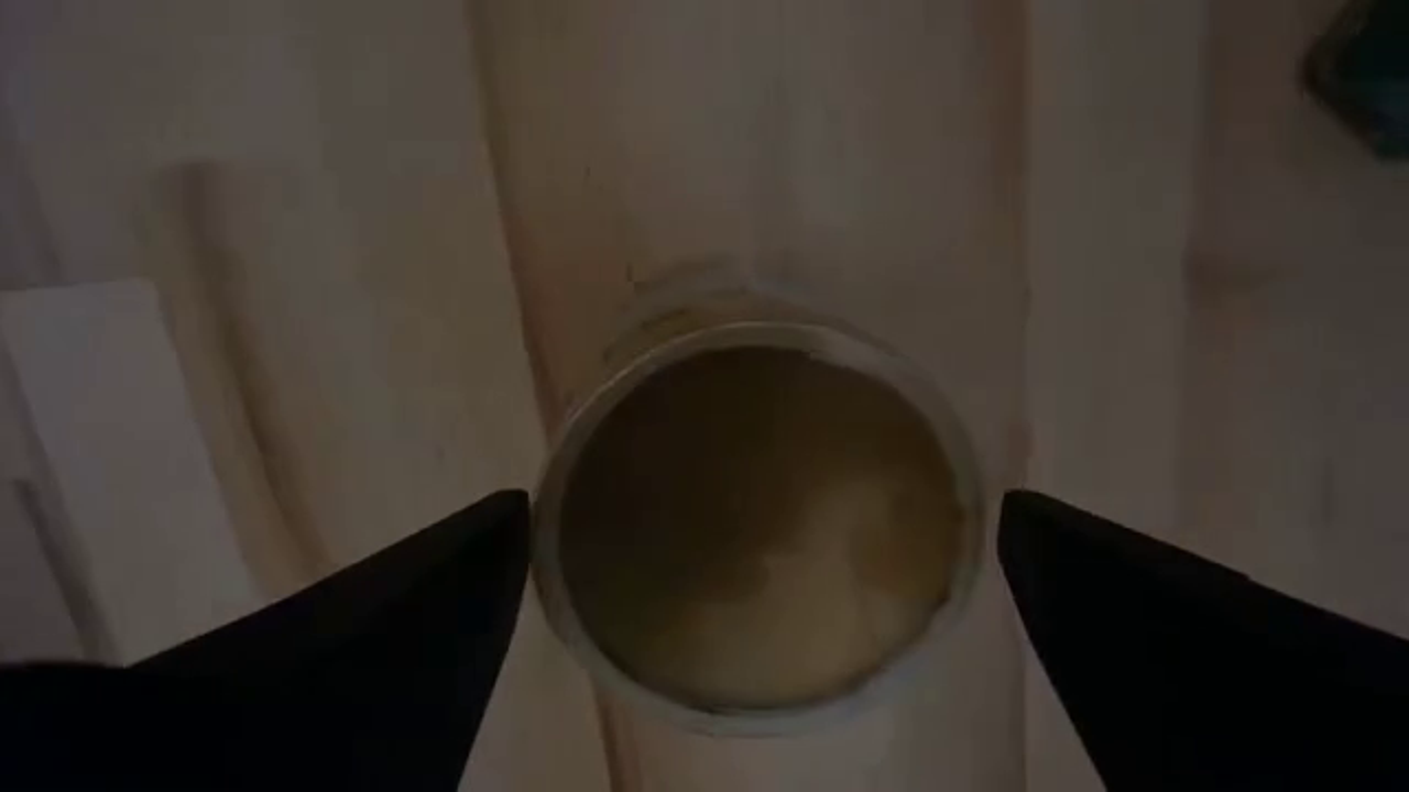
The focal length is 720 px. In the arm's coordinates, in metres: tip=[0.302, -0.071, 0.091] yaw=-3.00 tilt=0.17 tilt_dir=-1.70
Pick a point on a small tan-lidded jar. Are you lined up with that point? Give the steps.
Small tan-lidded jar: pixel (760, 535)
Going straight down, the gripper lands at: (775, 527)
Gap right in the image ≈ -0.004 m
Gap up in the image ≈ 0.003 m
Image right, in the arm's axes = (cos(yaw), sin(yaw)) = (cos(-3.00), sin(-3.00)) = (-0.990, -0.141)
Image up, in the arm's axes = (-sin(yaw), cos(yaw)) = (0.141, -0.990)
Move = gap right × image right + gap up × image up = -0.004 × (-0.990, -0.141) + 0.003 × (0.141, -0.990) = (0.004, -0.002) m
Target = tip + move = (0.302, -0.071) + (0.004, -0.002) = (0.306, -0.073) m
Length of the move = √(0.004² + (-0.002)²) = 0.004 m
Lined up (within 0.02 m)? 0.004 < 0.02, so yes
